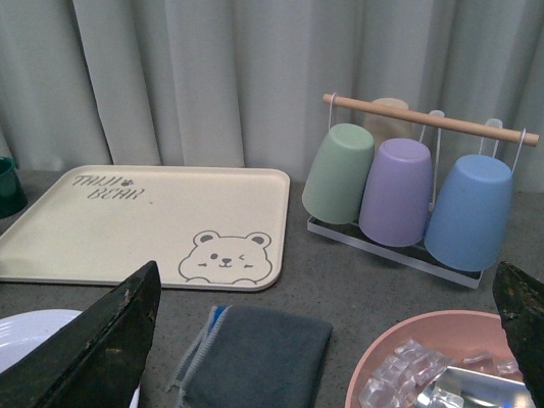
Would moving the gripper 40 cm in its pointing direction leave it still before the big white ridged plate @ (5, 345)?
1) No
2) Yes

1

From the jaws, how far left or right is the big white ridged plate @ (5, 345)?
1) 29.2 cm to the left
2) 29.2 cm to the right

1

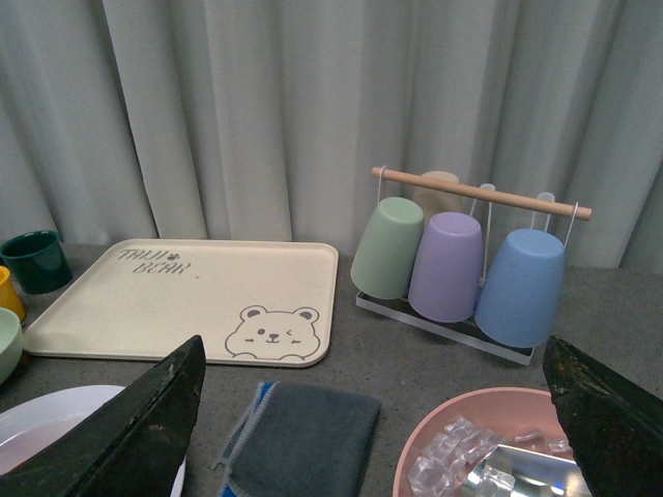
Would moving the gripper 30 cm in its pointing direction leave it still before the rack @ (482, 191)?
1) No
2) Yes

2

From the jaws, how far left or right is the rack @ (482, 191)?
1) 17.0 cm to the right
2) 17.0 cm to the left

1

